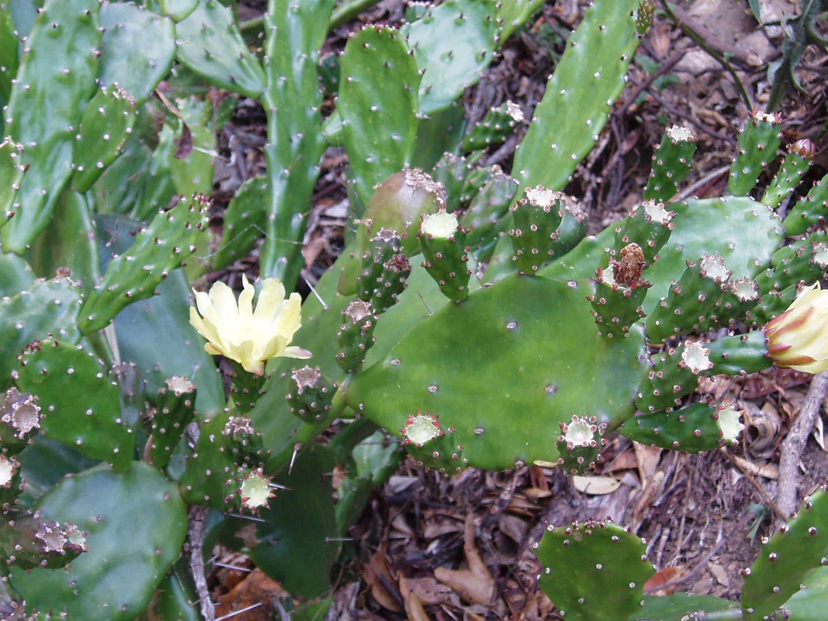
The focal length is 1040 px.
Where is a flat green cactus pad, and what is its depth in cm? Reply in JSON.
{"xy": [506, 370], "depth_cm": 60.9}
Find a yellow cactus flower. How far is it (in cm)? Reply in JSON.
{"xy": [249, 323], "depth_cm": 59.9}
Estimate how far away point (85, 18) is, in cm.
71.2
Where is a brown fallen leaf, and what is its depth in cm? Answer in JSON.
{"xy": [472, 575], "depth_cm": 85.7}
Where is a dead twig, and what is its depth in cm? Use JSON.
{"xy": [211, 612], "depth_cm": 69.1}
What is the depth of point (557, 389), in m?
0.594
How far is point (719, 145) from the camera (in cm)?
102.1
